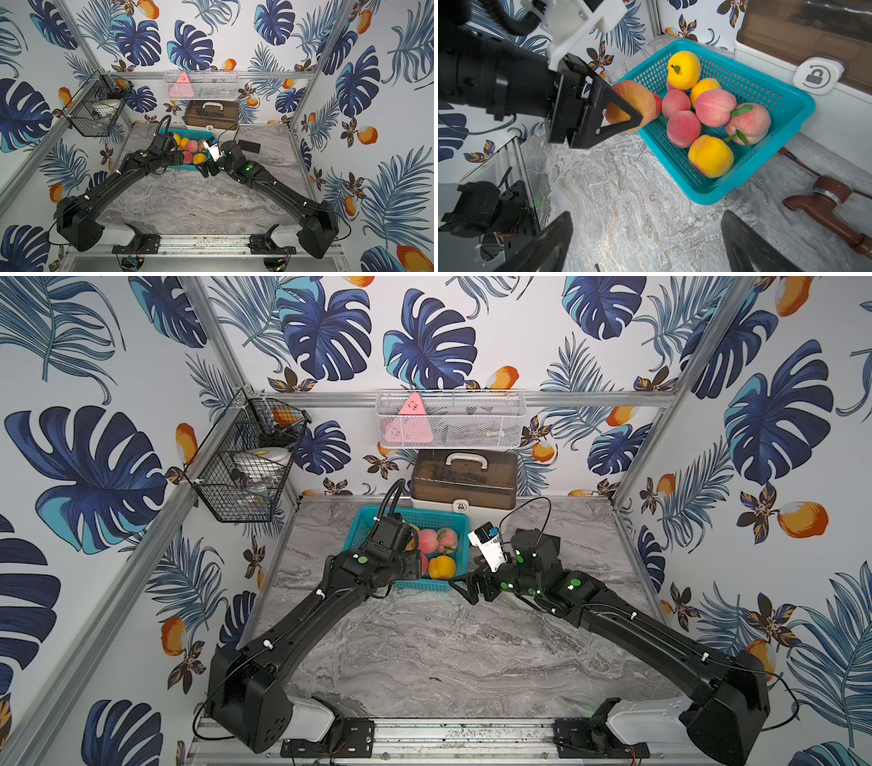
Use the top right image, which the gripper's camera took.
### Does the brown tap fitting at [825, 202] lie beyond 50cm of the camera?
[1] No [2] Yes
1

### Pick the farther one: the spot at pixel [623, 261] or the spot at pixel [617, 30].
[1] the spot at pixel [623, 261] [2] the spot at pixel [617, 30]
2

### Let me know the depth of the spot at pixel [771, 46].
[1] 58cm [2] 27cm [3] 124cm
2

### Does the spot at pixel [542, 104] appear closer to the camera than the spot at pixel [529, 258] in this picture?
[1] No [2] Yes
1

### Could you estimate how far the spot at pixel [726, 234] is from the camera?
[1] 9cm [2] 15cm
1

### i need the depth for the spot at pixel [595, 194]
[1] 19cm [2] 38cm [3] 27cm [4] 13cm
2

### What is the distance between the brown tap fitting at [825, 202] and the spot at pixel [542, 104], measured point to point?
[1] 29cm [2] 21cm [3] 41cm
3

